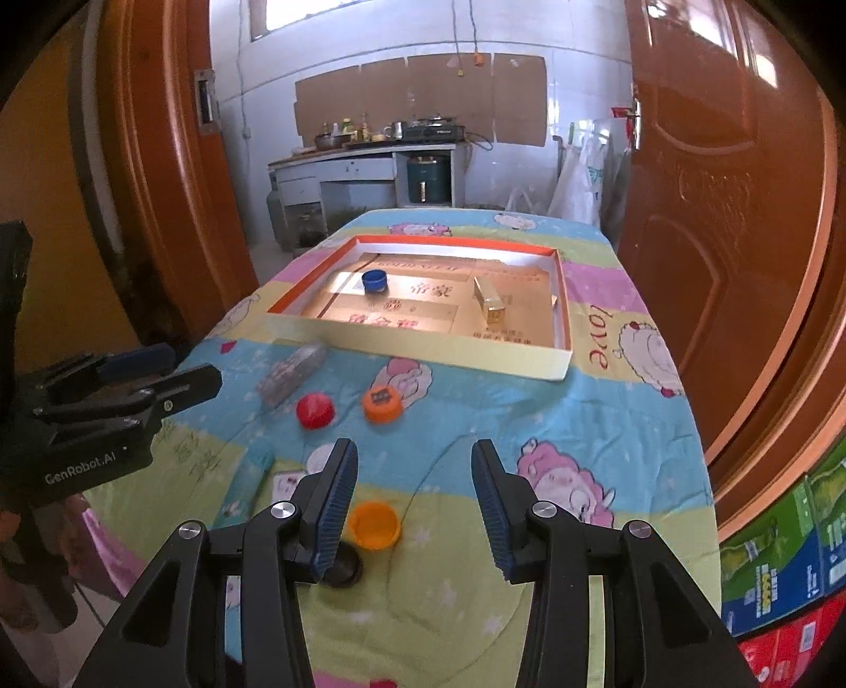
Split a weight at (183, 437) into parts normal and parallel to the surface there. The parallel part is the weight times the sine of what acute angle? 0°
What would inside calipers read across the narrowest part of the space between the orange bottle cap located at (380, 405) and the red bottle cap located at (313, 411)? 2.4 centimeters
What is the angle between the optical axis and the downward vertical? 52°
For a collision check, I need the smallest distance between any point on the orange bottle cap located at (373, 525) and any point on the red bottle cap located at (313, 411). 7.9 centimeters
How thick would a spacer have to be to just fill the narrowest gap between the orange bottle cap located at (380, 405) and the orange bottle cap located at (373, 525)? 7.0 centimeters
